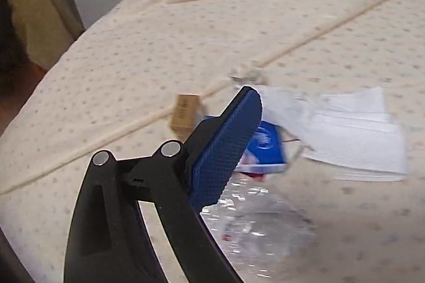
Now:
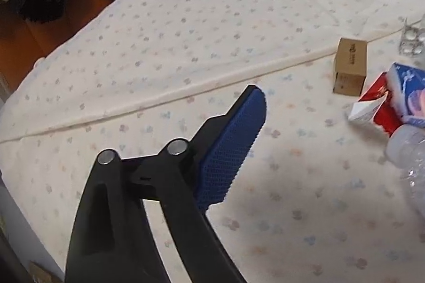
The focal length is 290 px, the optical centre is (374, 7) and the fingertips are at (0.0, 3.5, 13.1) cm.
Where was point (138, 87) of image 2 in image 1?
[60, 148]
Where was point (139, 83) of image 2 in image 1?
[61, 145]
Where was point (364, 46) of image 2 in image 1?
[196, 100]
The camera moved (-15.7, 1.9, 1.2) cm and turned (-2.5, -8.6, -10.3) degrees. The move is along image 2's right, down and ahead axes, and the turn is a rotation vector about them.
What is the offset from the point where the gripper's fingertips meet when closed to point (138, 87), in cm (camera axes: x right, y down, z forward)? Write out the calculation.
Same point in image 1: (60, 148)
Lens distortion: too large to triangulate
Depth by eye ≈ 20.5 cm
Right of the camera ≈ -23.1 cm
Down from the camera ≈ 7.8 cm
Offset = (right, down, depth) - fingertips = (-23.1, 7.8, 20.5) - (0.0, 3.5, 13.1) = (-23.1, 4.3, 7.4) cm
Between the fingers? no
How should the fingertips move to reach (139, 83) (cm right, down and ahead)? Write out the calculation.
Same point in image 1: (61, 145)
Lens distortion: too large to triangulate
Depth by eye ≈ 21.0 cm
Right of the camera ≈ -23.4 cm
Down from the camera ≈ 7.6 cm
Offset = (right, down, depth) - fingertips = (-23.4, 7.6, 21.0) - (0.0, 3.5, 13.1) = (-23.4, 4.1, 7.9) cm
Between the fingers? no
